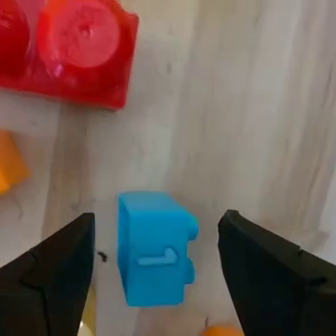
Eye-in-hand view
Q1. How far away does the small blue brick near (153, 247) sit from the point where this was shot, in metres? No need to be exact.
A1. Somewhere near 0.10 m.

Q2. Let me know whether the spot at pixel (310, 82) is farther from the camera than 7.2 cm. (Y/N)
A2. Y

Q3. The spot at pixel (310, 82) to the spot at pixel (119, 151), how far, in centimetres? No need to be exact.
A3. Straight line: 9 cm.

